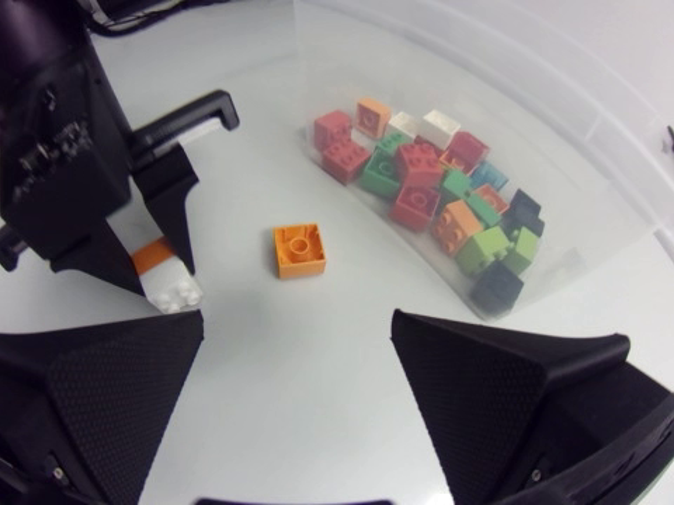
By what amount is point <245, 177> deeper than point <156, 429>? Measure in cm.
20.5 cm

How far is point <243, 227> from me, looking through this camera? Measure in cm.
24.3 cm

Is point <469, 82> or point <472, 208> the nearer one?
Point <469, 82>

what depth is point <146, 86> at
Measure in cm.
34.3 cm

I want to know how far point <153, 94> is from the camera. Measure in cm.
33.1 cm

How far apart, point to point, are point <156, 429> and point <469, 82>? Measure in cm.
17.4 cm

